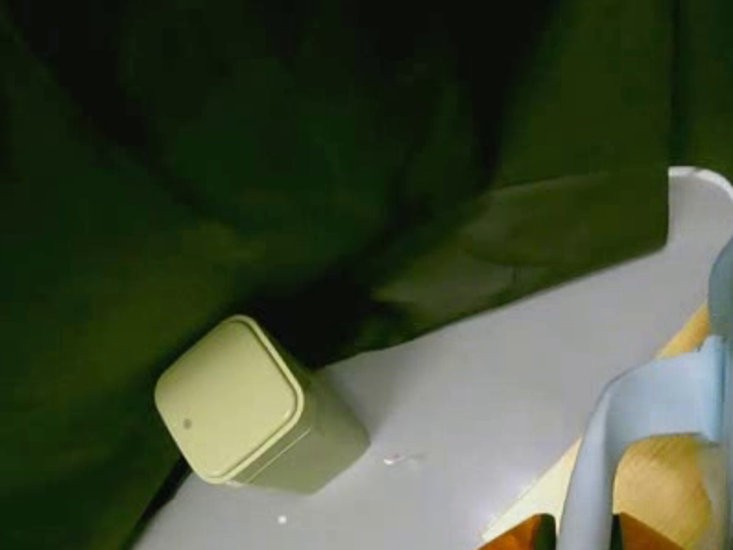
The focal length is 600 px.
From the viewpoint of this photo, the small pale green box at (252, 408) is 28.6 inches away.
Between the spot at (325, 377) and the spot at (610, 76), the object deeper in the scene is the spot at (325, 377).
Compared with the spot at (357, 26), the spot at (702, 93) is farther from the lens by 11.3 inches.
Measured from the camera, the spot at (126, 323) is 25.4 inches away.
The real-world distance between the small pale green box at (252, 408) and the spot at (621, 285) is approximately 25.7 inches.
